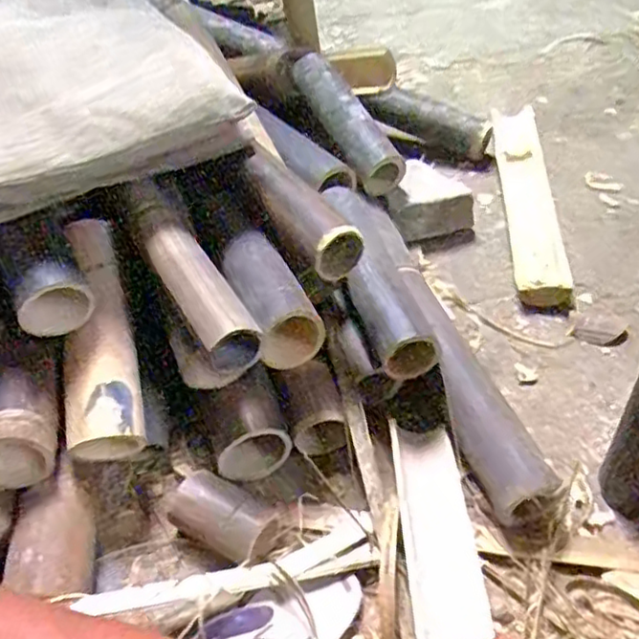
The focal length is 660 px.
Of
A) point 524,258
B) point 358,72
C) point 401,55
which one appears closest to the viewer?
point 524,258

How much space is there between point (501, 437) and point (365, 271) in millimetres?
229

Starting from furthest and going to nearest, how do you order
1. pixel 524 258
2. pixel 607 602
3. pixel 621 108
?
pixel 621 108, pixel 524 258, pixel 607 602

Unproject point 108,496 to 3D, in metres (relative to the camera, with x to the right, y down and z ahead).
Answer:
(-0.215, 0.181, 0.672)

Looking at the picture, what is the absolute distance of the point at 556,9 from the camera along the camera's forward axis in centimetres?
143.2

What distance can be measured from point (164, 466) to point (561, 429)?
0.423 m

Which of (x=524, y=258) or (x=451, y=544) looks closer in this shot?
(x=451, y=544)

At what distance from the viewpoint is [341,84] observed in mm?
951

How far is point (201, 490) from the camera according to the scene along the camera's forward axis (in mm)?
607

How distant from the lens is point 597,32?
1371 millimetres

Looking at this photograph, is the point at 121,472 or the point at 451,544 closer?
the point at 451,544

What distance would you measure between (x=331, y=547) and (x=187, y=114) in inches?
16.53

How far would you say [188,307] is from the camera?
2.035 feet

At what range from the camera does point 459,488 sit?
2.113 ft

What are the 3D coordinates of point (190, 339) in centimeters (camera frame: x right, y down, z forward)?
(-12.2, 1.9, 62.5)

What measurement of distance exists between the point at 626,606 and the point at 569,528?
0.248 ft

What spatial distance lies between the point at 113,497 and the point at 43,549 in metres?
0.119

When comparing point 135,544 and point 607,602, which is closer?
point 607,602

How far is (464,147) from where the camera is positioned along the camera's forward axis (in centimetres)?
102.9

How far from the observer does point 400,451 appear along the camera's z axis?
66.2 centimetres

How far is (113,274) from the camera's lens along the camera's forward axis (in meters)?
0.683

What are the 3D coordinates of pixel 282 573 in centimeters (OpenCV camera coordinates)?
(-3.2, 22.0, 57.0)

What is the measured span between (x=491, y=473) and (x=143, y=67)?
0.519 metres
